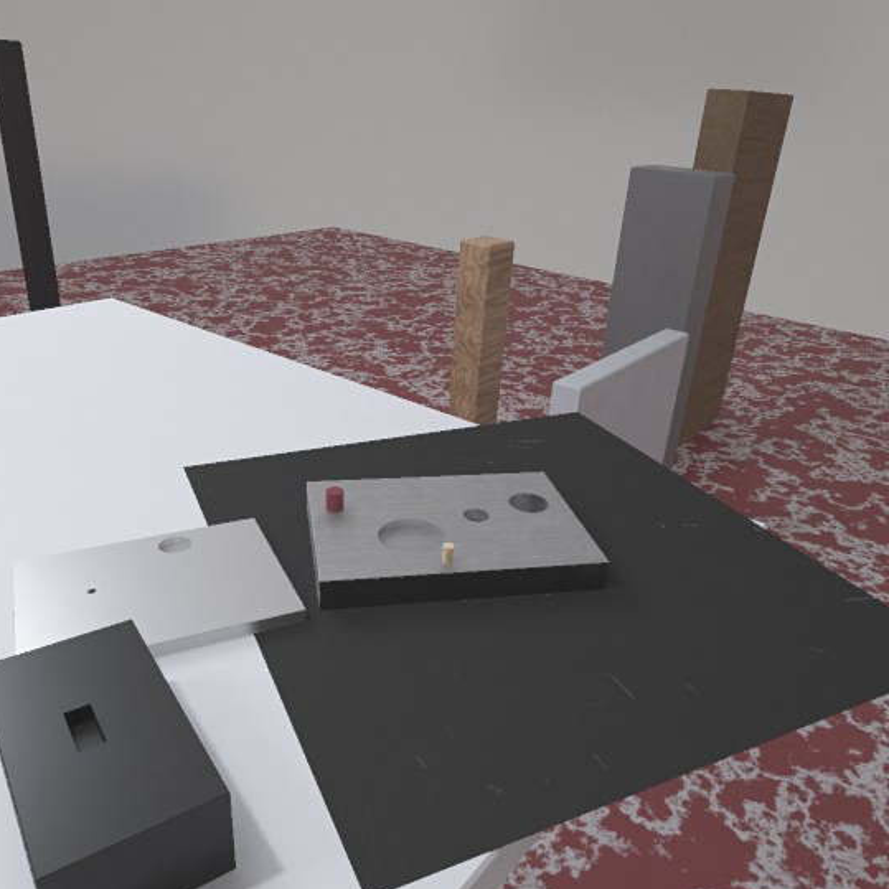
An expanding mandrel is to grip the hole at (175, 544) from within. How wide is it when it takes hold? about 2 cm
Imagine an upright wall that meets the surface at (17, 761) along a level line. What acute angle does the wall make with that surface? about 90°
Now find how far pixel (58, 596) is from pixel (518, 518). about 28 cm
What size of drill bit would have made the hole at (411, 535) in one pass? about 4 cm
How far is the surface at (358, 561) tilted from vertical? about 90°
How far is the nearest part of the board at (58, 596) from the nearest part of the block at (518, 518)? about 1 cm
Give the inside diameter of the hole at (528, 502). about 3 cm
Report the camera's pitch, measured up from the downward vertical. about 66°
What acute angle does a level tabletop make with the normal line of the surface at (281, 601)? about 90°
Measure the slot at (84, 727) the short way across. about 1 cm
